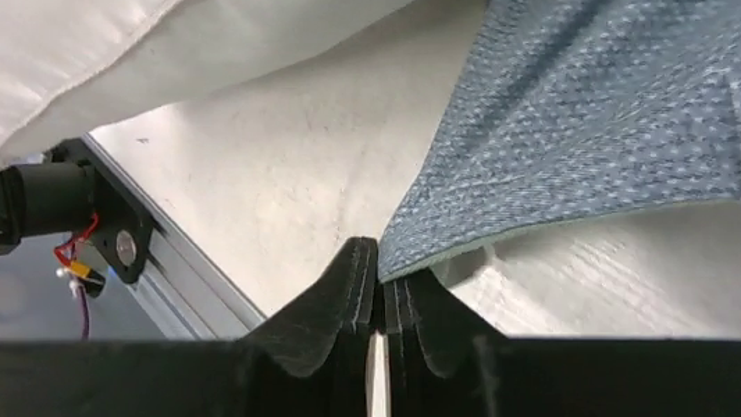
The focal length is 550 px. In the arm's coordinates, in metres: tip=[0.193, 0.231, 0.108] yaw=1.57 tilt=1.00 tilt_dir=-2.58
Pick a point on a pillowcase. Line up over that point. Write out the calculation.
Pillowcase: pixel (633, 93)
Going straight down, the gripper lands at: (534, 205)
Gap right in the image ≈ 0.055 m
Gap up in the image ≈ 0.041 m
Image right, in the arm's axes = (cos(yaw), sin(yaw)) = (cos(1.57), sin(1.57)) = (0.001, 1.000)
Image up, in the arm's axes = (-sin(yaw), cos(yaw)) = (-1.000, 0.001)
Move = gap right × image right + gap up × image up = 0.055 × (0.001, 1.000) + 0.041 × (-1.000, 0.001) = (-0.041, 0.055) m
New position = tip + move = (0.193, 0.231) + (-0.041, 0.055) = (0.152, 0.286) m
Length of the move = √((-0.041)² + 0.055²) = 0.069 m
Lined up before the move (within 0.02 m)? 0.069 ≥ 0.02, so no
